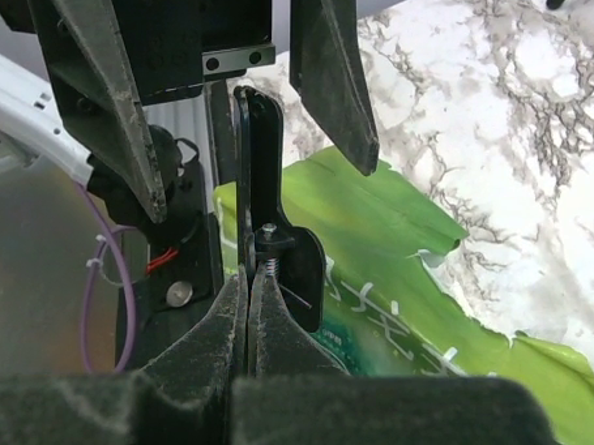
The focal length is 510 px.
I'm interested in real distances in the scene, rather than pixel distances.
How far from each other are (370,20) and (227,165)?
280mm

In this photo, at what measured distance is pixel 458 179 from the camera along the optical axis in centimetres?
49.9

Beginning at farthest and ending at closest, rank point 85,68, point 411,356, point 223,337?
point 411,356 → point 85,68 → point 223,337

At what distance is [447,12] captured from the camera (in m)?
0.644

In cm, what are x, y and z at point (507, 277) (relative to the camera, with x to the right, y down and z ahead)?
(17.3, 4.5, 42.9)

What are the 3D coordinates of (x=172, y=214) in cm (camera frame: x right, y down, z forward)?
(-13.1, -0.8, 53.8)

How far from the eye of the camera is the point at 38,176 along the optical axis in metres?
0.744

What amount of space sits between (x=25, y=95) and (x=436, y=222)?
14.19 inches

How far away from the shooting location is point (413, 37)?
25.17 inches

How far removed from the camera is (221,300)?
12.2 centimetres

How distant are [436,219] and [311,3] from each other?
15.9 centimetres

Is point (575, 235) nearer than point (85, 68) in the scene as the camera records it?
No

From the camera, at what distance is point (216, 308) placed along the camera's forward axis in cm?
11.6

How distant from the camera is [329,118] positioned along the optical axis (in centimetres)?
19.6

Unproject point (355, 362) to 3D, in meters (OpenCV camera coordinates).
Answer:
(0.033, 0.080, 0.295)

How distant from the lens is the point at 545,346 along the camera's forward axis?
22.3 cm

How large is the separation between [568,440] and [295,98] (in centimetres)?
52.1

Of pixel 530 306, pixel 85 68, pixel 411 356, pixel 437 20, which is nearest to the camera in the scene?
pixel 85 68

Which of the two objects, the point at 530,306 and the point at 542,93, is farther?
the point at 542,93

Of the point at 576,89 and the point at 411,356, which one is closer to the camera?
the point at 411,356

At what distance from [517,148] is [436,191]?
86 millimetres

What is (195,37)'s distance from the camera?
0.672 feet
